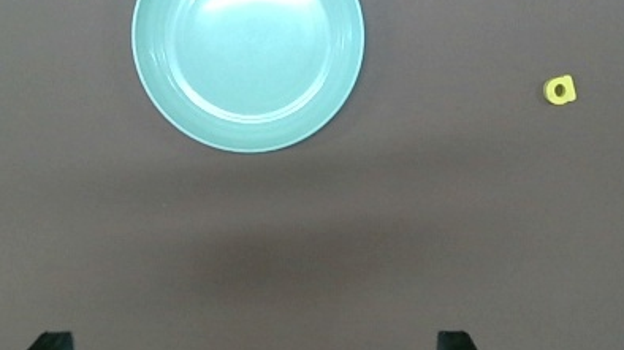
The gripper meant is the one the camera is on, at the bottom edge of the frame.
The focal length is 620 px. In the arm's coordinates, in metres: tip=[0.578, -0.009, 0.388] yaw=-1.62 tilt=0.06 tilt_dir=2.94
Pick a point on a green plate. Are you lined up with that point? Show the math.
Green plate: pixel (247, 18)
Going straight down, the gripper lands at: (288, 121)
Offset right in the image ≈ -0.034 m
Offset up in the image ≈ 0.090 m
Image right, in the arm's axes = (cos(yaw), sin(yaw)) = (cos(-1.62), sin(-1.62)) = (-0.049, -0.999)
Image up, in the arm's axes = (-sin(yaw), cos(yaw)) = (0.999, -0.049)
Move = offset right × image right + offset up × image up = -0.034 × (-0.049, -0.999) + 0.090 × (0.999, -0.049) = (0.092, 0.030) m
Target = tip + move = (0.578, -0.009) + (0.092, 0.030) = (0.670, 0.021) m
Length of the move = √(0.092² + 0.030²) = 0.097 m
Lined up (within 0.02 m)? 0.097 ≥ 0.02, so no
